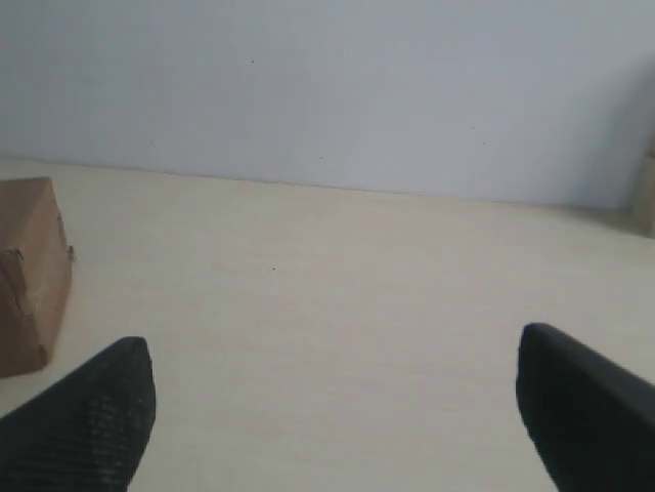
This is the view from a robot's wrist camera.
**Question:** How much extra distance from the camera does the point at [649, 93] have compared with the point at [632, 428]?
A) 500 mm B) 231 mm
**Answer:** A

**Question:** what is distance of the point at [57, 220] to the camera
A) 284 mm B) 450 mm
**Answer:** B

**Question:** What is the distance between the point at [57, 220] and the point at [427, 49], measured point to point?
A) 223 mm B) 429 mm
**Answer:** B

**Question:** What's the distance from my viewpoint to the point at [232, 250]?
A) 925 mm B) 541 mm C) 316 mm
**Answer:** B

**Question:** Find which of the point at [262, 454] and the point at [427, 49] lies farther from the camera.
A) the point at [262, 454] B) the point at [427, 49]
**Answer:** B

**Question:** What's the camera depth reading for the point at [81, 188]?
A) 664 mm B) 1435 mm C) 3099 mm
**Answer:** A

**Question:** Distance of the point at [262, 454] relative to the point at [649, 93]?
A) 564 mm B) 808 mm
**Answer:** A

